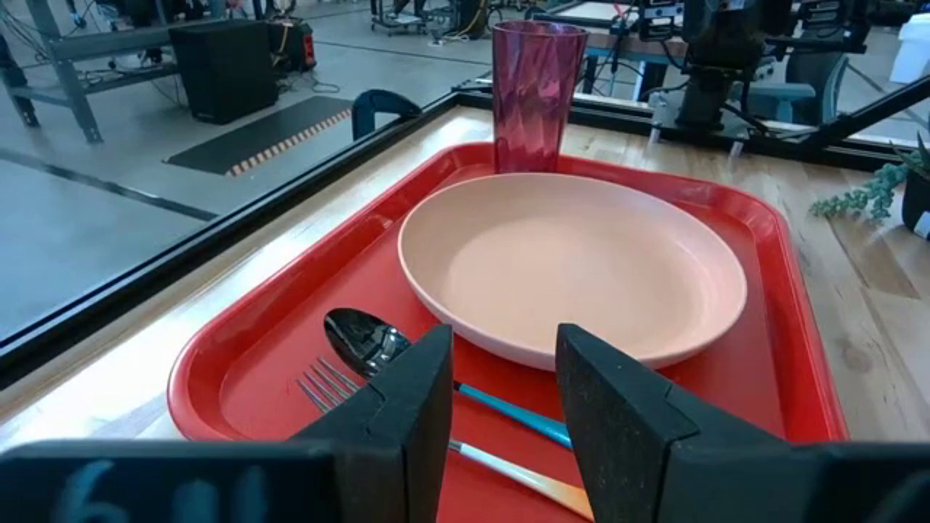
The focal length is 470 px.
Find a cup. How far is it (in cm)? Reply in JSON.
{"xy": [538, 45], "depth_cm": 40.3}
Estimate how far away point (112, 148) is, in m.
2.636
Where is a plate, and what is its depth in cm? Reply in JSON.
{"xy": [538, 252], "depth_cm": 39.6}
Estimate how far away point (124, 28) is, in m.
3.080
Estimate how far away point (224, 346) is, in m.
0.285
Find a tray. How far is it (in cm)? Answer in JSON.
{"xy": [760, 372], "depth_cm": 29.8}
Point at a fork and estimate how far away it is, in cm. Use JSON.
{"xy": [334, 385], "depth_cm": 27.7}
